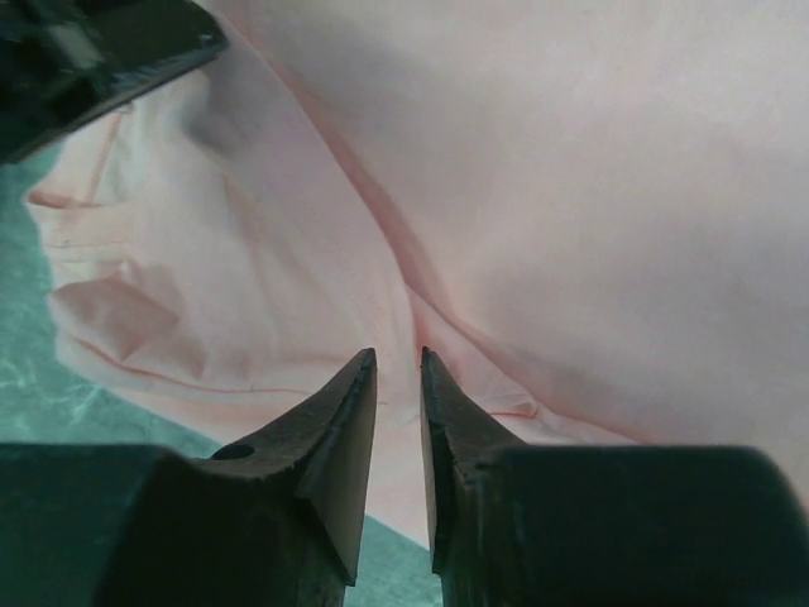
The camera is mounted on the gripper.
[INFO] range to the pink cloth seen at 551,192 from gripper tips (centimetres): 8
